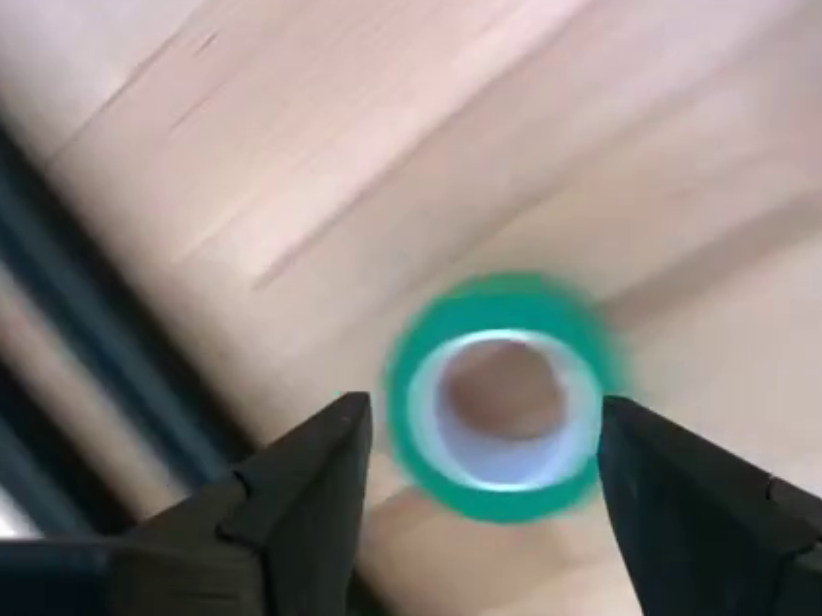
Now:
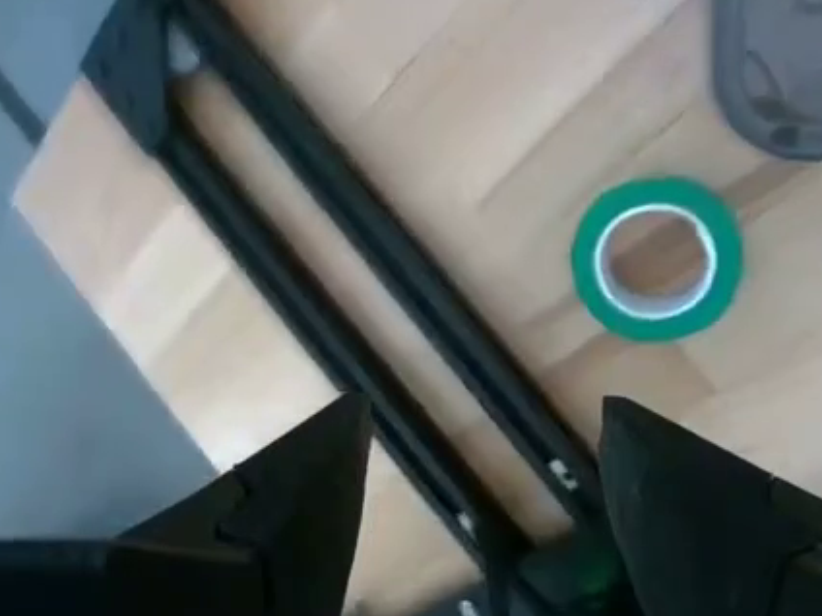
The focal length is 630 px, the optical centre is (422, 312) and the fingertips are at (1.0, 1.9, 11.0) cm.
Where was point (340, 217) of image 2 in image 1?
[31, 284]
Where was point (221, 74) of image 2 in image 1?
out of view
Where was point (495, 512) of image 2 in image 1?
out of view
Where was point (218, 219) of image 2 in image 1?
out of view
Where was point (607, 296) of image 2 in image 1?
[433, 454]
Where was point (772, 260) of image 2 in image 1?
[676, 405]
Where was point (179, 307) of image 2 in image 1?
out of view
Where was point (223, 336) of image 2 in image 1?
out of view
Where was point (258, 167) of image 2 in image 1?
out of view
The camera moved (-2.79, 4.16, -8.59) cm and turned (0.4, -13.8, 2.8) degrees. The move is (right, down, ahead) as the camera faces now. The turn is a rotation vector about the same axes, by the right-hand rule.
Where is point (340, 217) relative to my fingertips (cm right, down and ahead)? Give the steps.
Same point in image 1: (31, 284)
Lens distortion: small
Without the rotation = (31, 284) rotated by (-0.4, 13.8, -2.8) degrees = (216, 305)
Shift in x = 216 - 340 = -124 px
Pixels from centre = 216 - 422 = -206 px
Depth = (focal length × move right - pixels from centre × move ahead) / shift = (630 × (-2.79) - (-206) × (-8.59)) / (-124) = (-1757.7 - 1769.54) / (-124) = -3527.24 / (-124) = 28.4 cm
Right of the camera = (x - centre x) × depth / focal length = (340 - 422) × 28.4 / 630 = -3.7 cm
Down from the camera = (y - centre y) × depth / focal length = (217 - 312) × 28.4 / 630 = -4.3 cm
Offset = (right, down, depth) - fingertips = (-3.7, -4.3, 28.4) - (1.0, 1.9, 11.0) = (-4.7, -6.2, 17.4) cm
Between the fingers? no
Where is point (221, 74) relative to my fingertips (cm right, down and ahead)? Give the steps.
Same point in image 1: out of view, so can't triangulate
Estimated depth ≈ 28.3 cm
Right of the camera = (x - centre x) × depth / focal length = (221 - 422) × 28.3 / 630 = -9.0 cm
Down from the camera = (y - centre y) × depth / focal length = (74 - 312) × 28.3 / 630 = -10.7 cm
Offset = (right, down, depth) - fingertips = (-9.0, -10.7, 28.3) - (1.0, 1.9, 11.0) = (-10.0, -12.6, 17.3) cm
Between the fingers? no
